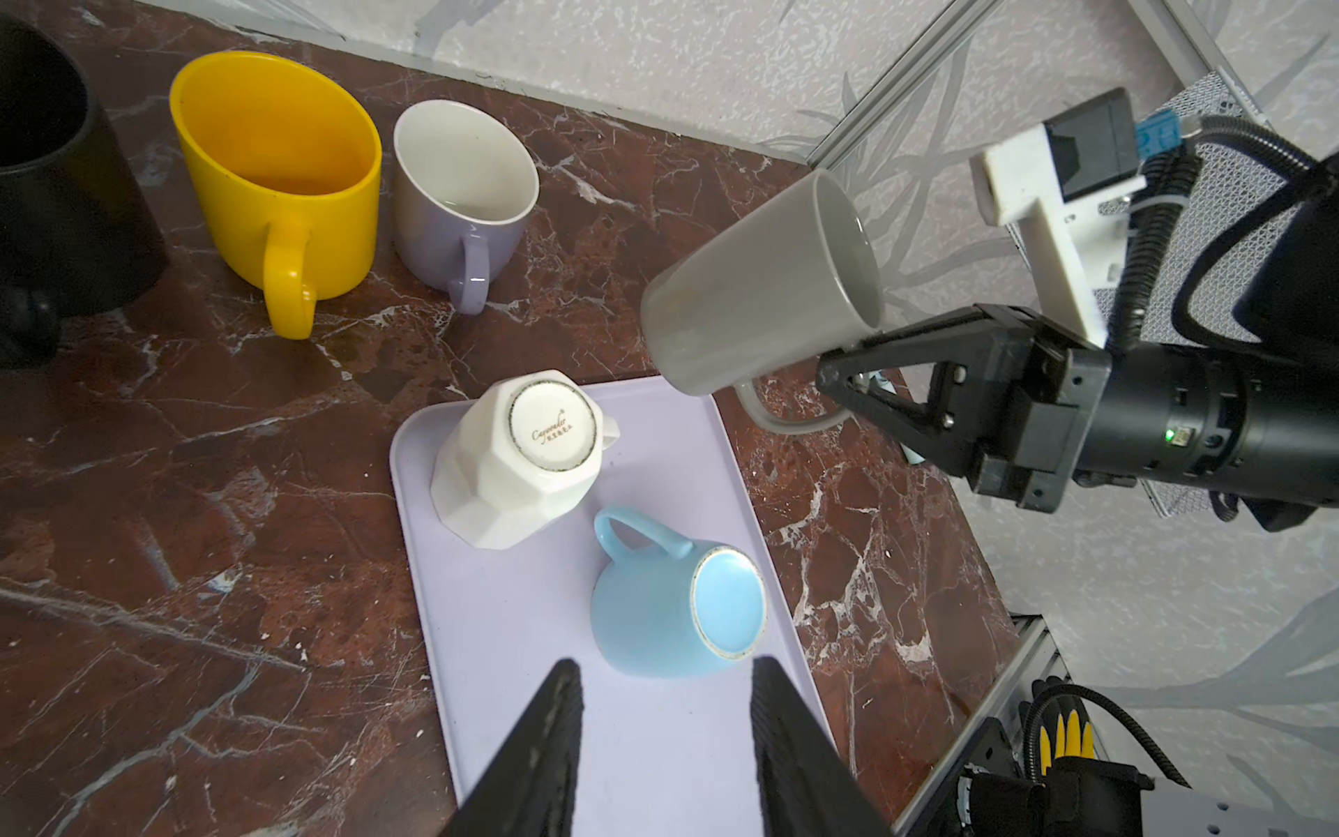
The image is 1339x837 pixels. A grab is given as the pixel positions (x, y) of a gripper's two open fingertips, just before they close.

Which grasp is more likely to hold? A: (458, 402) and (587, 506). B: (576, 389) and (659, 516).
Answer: A

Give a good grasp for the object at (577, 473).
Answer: [[464, 391], [587, 513]]

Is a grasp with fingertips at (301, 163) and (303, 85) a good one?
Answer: Yes

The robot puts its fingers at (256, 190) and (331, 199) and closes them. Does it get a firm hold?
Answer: No

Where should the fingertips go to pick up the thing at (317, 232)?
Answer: [[170, 167], [389, 209]]

